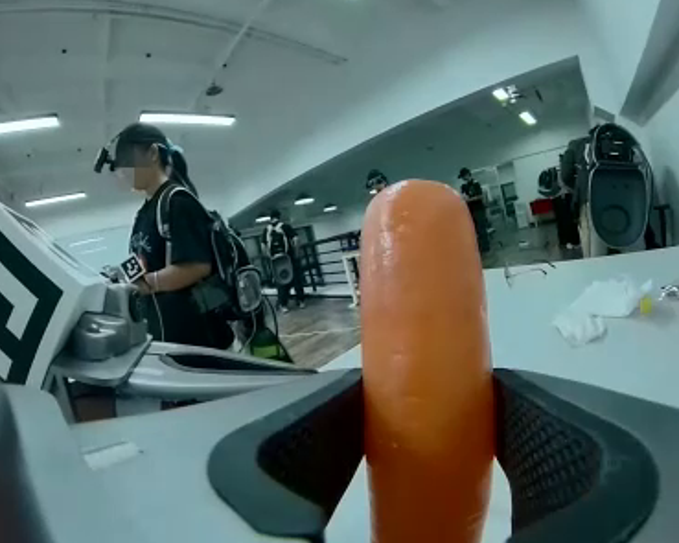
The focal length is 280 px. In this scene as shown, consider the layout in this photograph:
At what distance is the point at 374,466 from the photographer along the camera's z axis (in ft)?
0.289

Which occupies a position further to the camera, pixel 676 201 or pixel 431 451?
pixel 676 201

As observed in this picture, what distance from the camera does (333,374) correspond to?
3.73 inches

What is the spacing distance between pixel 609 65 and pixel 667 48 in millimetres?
863

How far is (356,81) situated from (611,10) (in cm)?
256.6

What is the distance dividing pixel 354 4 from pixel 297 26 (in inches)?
25.10

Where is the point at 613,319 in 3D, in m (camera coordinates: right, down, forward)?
(0.394, 0.091, 0.286)

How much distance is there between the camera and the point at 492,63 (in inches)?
66.84

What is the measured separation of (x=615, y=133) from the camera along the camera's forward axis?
0.781m

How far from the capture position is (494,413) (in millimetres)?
80

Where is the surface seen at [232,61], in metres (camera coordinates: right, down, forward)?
(-1.364, -2.254, 2.705)

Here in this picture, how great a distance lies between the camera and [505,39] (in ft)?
5.101

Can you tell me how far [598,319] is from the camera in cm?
28.4

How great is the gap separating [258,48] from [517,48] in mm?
2673

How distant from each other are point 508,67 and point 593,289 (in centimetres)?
228.9

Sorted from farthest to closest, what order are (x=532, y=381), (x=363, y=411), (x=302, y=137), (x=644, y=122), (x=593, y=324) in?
(x=302, y=137) → (x=644, y=122) → (x=593, y=324) → (x=363, y=411) → (x=532, y=381)

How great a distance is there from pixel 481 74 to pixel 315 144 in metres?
2.081

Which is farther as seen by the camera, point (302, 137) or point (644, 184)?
point (302, 137)

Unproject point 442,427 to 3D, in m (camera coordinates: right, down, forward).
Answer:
(0.028, 0.049, 0.077)

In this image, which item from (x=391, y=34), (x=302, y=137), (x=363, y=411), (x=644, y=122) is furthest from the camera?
(x=302, y=137)

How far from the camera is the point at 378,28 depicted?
7.704 feet

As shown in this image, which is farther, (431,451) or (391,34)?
(391,34)

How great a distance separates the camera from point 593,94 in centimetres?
122.0
